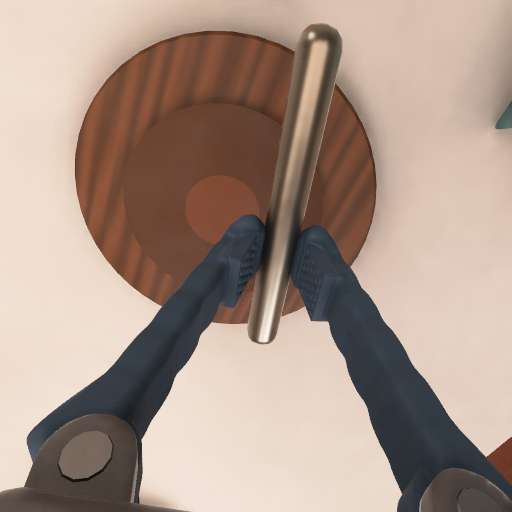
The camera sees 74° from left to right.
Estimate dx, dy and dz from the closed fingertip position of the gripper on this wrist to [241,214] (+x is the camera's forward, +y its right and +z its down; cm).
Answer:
(7.9, -2.3, -2.7)

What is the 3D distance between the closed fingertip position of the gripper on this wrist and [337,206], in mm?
98

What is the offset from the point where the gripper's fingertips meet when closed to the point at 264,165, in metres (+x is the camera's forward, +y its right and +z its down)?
(0.061, -0.006, -0.059)

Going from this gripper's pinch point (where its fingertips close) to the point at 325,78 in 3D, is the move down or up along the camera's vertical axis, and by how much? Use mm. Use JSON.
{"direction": "up", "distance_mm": 63}

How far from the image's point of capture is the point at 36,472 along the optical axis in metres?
0.060

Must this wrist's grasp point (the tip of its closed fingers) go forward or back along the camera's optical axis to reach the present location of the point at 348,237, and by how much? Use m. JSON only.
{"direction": "forward", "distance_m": 0.090}

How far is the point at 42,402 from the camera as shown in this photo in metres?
0.413

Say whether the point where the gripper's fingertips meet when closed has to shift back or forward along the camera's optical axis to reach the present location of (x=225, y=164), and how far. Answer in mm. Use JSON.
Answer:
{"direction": "forward", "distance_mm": 62}

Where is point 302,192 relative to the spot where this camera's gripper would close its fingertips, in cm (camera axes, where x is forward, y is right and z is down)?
(-2.5, 0.9, -2.4)

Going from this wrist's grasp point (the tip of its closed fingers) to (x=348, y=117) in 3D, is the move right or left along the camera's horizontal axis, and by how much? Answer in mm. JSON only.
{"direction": "right", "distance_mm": 50}

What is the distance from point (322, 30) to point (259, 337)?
0.147 m

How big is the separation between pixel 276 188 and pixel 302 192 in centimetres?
1.2

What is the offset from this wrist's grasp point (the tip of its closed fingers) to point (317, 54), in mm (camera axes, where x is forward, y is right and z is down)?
(-52, 11, -70)

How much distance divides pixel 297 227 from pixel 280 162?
32 mm

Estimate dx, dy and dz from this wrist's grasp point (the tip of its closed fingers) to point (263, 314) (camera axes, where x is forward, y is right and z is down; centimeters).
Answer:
(0.9, -0.8, 3.6)

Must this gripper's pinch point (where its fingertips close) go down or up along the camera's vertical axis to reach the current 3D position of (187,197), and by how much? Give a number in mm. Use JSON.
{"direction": "up", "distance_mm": 39}

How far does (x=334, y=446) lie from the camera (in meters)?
0.423

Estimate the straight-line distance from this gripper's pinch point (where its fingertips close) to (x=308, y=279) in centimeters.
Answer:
2.9

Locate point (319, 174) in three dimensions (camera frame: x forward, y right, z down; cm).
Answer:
(24.4, 4.6, -5.8)

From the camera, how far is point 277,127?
0.225 m
